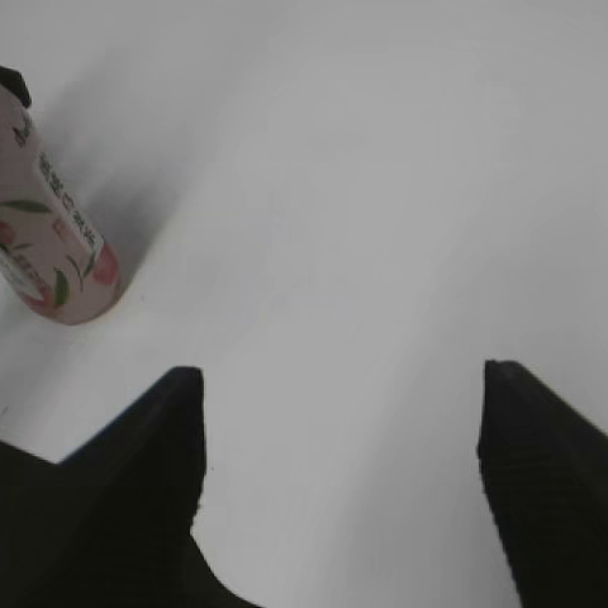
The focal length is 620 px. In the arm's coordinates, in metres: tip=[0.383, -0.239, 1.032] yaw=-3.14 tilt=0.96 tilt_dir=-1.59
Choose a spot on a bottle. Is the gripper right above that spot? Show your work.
Bottle: at (6, 195)
Spot straight below the gripper: (326, 565)
Offset right in the picture: about -0.164 m
Offset up in the picture: about 0.162 m
Picture right, in the arm's axes = (cos(yaw), sin(yaw)) = (cos(-3.14), sin(-3.14)) = (-1.000, -0.002)
Picture up, in the arm's axes = (-sin(yaw), cos(yaw)) = (0.002, -1.000)
Move = offset right * picture right + offset up * picture up = -0.164 * (-1.000, -0.002) + 0.162 * (0.002, -1.000) = (0.164, -0.162) m
Goal = tip + move = (0.383, -0.239) + (0.164, -0.162) = (0.547, -0.401) m
Length of the move = sqrt(0.164^2 + (-0.162)^2) = 0.231 m
Lined up (within 0.02 m)? 0.231 >= 0.02, so no
